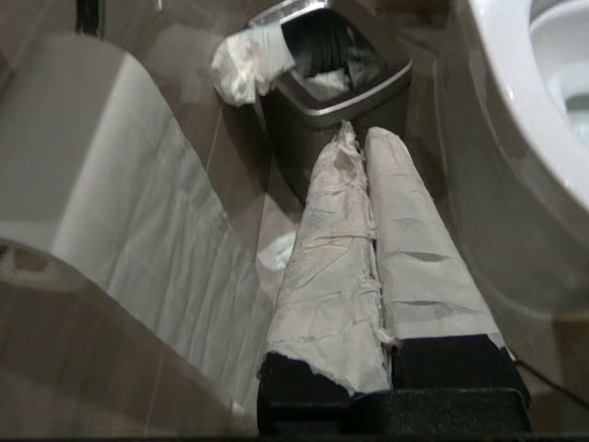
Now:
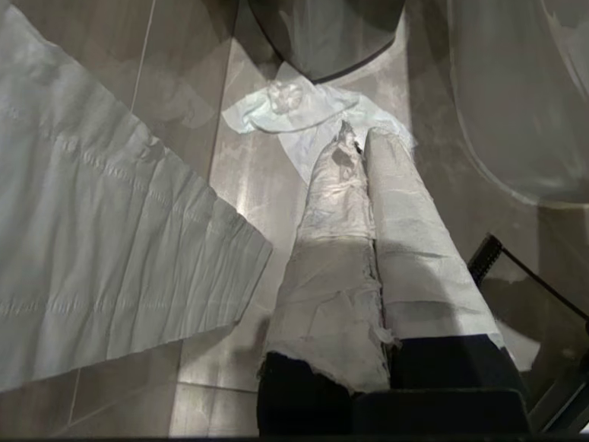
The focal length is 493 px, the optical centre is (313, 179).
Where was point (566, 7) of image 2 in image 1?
[502, 133]
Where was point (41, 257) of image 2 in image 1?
[167, 257]
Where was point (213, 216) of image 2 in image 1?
[256, 300]
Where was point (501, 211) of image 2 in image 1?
[514, 326]
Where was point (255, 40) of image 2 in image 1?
[284, 194]
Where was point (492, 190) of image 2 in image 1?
[502, 308]
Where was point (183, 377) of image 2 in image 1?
out of view
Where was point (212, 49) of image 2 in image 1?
[250, 202]
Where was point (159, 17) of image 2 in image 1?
[213, 170]
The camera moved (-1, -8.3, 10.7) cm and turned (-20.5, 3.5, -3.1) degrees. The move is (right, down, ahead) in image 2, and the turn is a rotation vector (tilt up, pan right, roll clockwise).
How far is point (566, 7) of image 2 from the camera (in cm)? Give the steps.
In image 1: (502, 133)
Lens distortion: small
Without the rotation = (502, 133) rotated by (20.5, -3.5, 3.1) degrees = (492, -45)
Parallax in x = 492 − 566 = -74 px
Pixels from centre = 492 − 313 = 179 px
Depth = (focal length × move right − pixels from centre × move ahead) / parallax = (493 × (-1) − 179 × 10.7) / (-74) = (-493 − 1915.3) / (-74) = -2408.3 / (-74) = 32.5 cm
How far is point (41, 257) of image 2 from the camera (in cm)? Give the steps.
In image 1: (167, 257)
Lens distortion: small
Without the rotation = (167, 257) rotated by (20.5, -3.5, 3.1) degrees = (132, 69)
Parallax in y = 69 − 257 = -188 px
Pixels from centre = 69 − 179 = -110 px
Depth = (focal length × move down − pixels from centre × move ahead) / parallax = (493 × (-8.3) − (-110) × 10.7) / (-188) = (-4091.9 − (-1177)) / (-188) = -2914.9 / (-188) = 15.5 cm
